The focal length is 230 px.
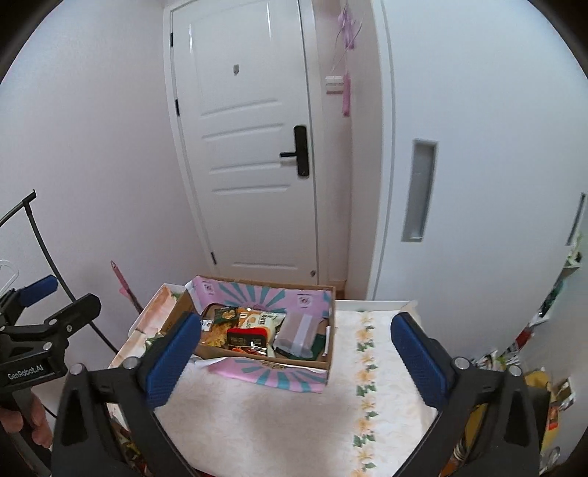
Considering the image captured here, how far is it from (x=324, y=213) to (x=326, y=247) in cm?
23.1

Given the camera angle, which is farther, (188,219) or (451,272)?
(188,219)

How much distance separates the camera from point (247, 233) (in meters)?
1.424

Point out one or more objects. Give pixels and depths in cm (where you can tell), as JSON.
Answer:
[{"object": "box", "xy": [323, 352]}, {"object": "white cabinet", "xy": [478, 184], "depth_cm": 30.8}, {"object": "floral cloth", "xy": [364, 385], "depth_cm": 34.2}, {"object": "red pack", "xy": [248, 336], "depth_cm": 38.4}]

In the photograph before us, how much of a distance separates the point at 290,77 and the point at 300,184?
1.909 feet

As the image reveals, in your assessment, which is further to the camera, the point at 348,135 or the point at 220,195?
the point at 220,195

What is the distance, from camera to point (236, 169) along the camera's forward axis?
1.184 m

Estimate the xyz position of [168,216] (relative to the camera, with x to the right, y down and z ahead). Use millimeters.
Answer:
(-733, -199, 1157)

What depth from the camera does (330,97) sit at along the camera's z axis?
0.887 m

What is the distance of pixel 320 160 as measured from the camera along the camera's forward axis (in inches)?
42.62

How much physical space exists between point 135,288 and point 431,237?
47.68 inches

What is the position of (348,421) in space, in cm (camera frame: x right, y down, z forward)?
(8.9, 28.4, 28.8)

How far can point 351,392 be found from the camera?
0.334 metres

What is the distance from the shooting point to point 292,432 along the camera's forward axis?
0.281 metres

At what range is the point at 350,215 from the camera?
4.049ft

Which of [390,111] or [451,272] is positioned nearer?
[390,111]

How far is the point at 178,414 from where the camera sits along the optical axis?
29.7cm

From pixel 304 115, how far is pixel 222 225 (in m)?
0.849
